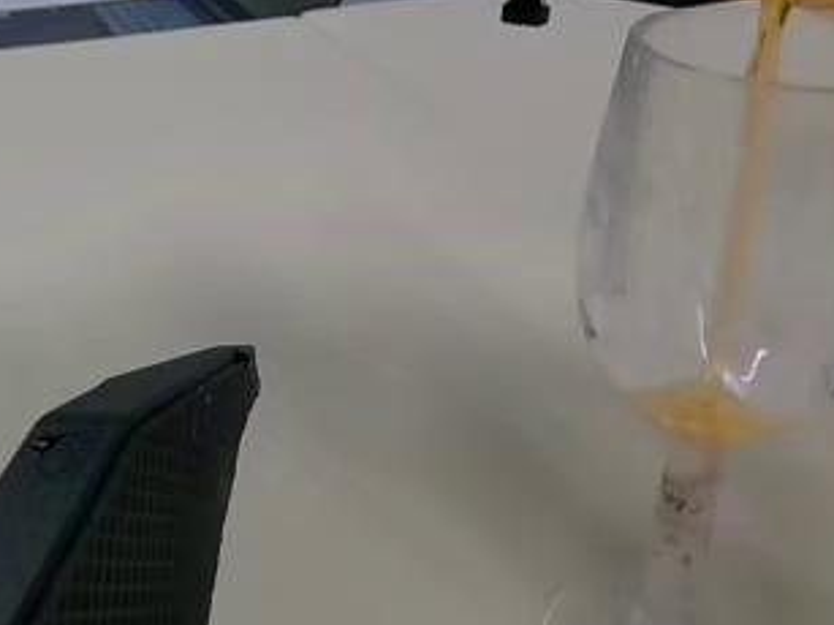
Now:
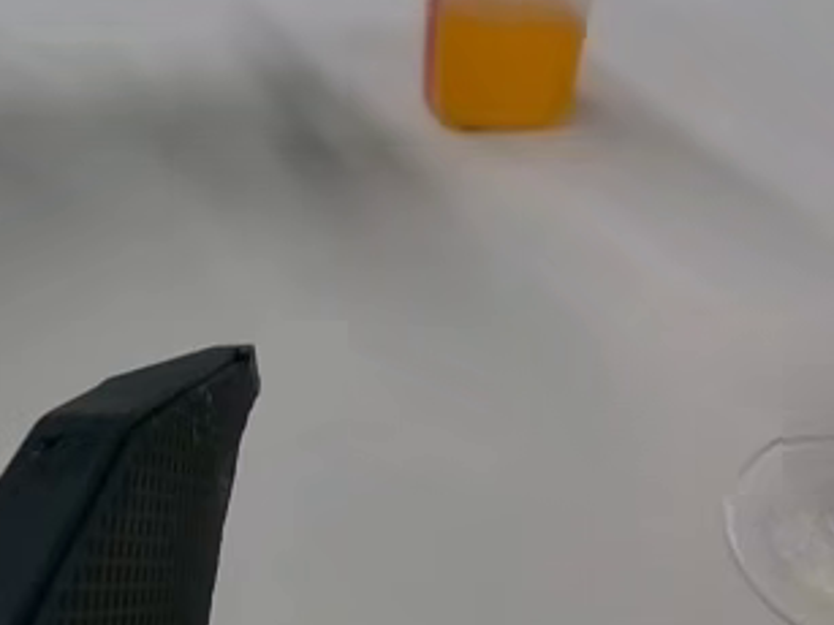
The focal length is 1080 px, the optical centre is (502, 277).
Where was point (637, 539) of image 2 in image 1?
out of view
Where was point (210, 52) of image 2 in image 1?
[112, 240]
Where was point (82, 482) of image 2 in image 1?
on the gripper
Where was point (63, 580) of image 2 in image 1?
on the gripper
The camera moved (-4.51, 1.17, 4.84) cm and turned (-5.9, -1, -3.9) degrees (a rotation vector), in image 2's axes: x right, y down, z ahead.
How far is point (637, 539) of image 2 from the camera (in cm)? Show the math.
Match in image 1: out of view, so can't triangulate
Estimated depth ≈ 25.2 cm
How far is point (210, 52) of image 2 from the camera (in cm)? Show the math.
Match in image 1: (112, 240)
Lens distortion: small
Corrected for the turn = (112, 240) rotated by (5.9, 1, 3.9) degrees = (137, 102)
Parallax in x = 137 − 210 = -73 px
Pixels from centre = 137 − 502 = -365 px
Depth = (focal length × move right − pixels from centre × move ahead) / parallax = (1080 × (-4.51) − (-365) × 4.84) / (-73) = (-4870.8 − (-1766.6)) / (-73) = -3104.2 / (-73) = 42.5 cm
